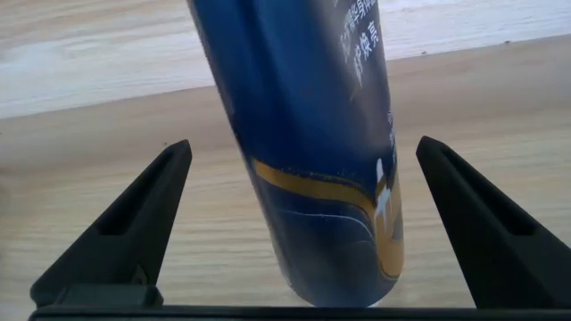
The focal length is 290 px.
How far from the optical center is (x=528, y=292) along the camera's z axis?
65 mm

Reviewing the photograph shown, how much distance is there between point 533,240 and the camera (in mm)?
72

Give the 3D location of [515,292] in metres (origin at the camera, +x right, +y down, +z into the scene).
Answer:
(0.056, 0.032, 0.069)

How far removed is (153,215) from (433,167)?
98mm

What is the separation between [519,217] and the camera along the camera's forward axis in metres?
0.079

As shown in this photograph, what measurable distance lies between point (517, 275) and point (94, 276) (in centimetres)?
9.7

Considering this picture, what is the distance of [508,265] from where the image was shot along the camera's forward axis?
7.0cm

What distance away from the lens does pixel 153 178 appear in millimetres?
97

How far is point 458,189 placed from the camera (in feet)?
0.301

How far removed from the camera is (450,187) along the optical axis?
0.097m

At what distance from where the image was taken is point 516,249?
69 millimetres

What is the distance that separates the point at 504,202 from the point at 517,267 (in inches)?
0.86

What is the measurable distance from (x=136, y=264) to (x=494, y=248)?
0.093m

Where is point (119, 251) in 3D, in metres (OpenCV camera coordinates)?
(-0.040, 0.022, 0.071)

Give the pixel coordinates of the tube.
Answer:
[311,152]
